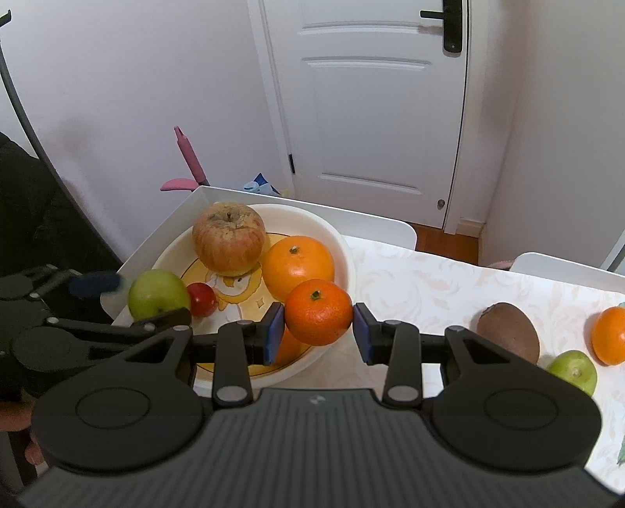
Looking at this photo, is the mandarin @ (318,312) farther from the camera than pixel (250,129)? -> No
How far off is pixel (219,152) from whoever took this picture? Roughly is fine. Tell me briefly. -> The range from the camera to pixel (219,152) is 1013 mm.
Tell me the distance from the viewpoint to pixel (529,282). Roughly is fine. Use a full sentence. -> The estimated depth of pixel (529,282) from the camera is 234 mm.
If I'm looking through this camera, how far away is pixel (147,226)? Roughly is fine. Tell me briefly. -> Pixel (147,226) is at a depth of 782 mm.
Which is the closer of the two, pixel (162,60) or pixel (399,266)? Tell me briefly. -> Depth-wise, of pixel (162,60) and pixel (399,266), the nearer is pixel (399,266).
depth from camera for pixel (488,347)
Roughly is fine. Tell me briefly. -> Pixel (488,347) lies at roughly 72 mm from the camera.
